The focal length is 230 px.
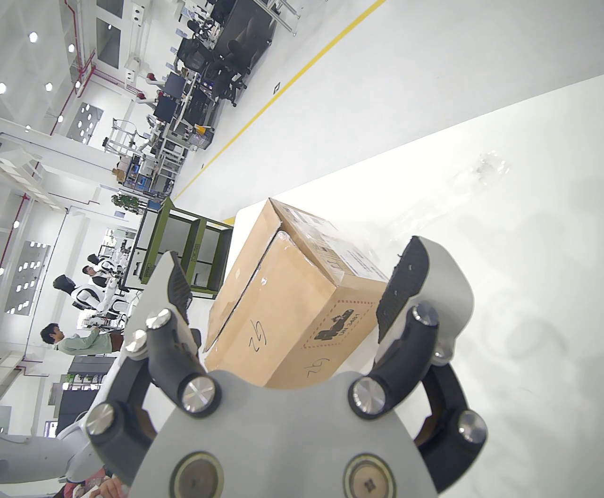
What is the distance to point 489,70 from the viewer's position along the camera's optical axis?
85.3 cm

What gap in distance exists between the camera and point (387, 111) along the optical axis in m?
1.228

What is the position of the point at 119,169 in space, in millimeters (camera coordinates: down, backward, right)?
(-1581, -4952, -3977)

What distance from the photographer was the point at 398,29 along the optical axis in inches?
50.69

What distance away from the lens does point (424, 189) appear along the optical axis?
366mm

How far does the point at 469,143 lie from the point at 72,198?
24.711 feet

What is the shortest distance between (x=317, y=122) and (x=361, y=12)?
931 mm

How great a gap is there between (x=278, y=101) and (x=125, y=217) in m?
5.265

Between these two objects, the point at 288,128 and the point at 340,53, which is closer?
the point at 340,53

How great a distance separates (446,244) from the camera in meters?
0.319

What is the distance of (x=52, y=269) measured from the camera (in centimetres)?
482.5

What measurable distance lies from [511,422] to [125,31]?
7002mm

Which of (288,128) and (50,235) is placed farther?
(50,235)

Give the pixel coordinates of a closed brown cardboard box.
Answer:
(287,302)

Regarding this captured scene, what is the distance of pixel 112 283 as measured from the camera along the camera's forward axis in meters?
2.643

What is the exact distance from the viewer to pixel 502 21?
833mm

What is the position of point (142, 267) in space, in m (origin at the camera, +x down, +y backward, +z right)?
(0.227, -1.768, -1.214)

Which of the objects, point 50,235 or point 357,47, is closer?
point 357,47
